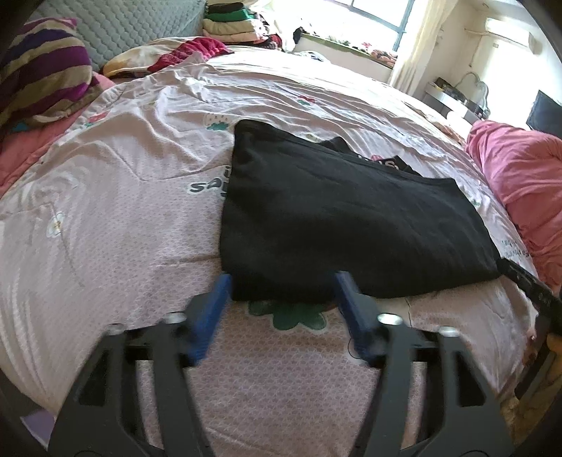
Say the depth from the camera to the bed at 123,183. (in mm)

193 mm.

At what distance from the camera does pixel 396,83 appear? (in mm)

2094 mm.

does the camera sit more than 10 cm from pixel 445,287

Yep.

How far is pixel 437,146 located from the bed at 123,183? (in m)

0.791 m.

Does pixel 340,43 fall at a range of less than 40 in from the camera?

Nope.

